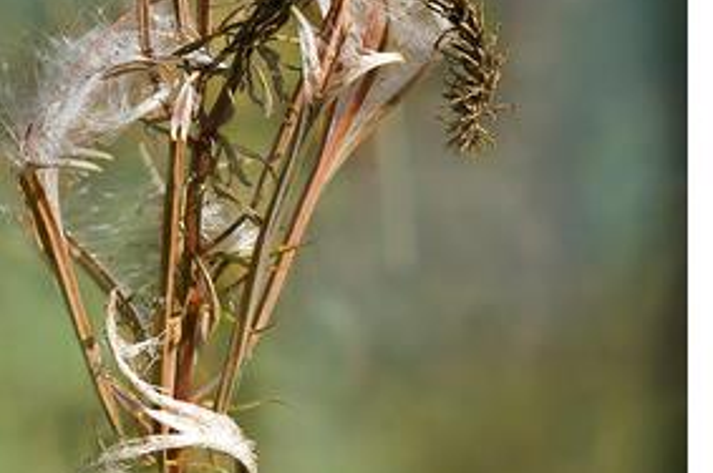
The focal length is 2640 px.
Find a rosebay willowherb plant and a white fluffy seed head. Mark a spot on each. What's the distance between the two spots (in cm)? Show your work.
Rosebay willowherb plant: at (215, 232), depth ≈ 46.2 cm
White fluffy seed head: at (94, 91), depth ≈ 45.9 cm
Offset in the image plane ≈ 3.2 cm
Depth offset = 46.2 - 45.9 = 0.3 cm
Straight-line distance = √(offset in the image plane² + depth offset²) = √(3.2² + 0.3²) = 3.2 cm
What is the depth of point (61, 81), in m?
0.464
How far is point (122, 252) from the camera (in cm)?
46.9
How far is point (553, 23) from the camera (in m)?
0.481
